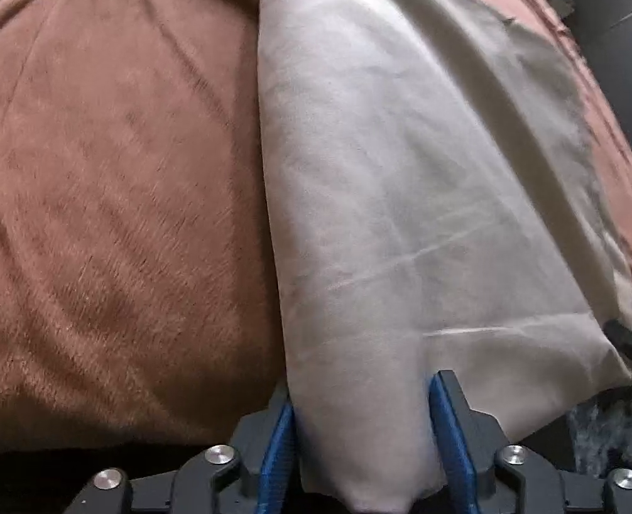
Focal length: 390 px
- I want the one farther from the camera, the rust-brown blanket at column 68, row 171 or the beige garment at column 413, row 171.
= beige garment
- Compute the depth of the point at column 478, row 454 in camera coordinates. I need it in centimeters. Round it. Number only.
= 7
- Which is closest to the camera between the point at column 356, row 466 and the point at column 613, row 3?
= point at column 356, row 466
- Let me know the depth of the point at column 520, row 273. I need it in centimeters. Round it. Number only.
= 14
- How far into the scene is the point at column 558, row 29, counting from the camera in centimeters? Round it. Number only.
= 58
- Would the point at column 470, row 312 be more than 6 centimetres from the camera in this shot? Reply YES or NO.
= YES.
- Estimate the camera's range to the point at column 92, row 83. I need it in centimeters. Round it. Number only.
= 13
